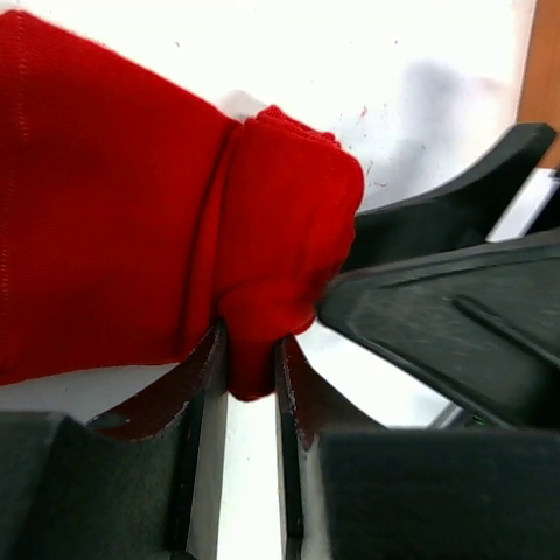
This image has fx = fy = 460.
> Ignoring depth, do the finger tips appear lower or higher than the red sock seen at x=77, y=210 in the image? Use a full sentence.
In the image, the finger tips appear lower than the red sock seen at x=77, y=210.
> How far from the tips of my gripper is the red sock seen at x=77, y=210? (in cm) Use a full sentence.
Right now, the red sock is 6.8 centimetres from the gripper tips.
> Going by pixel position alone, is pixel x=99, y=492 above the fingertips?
No.
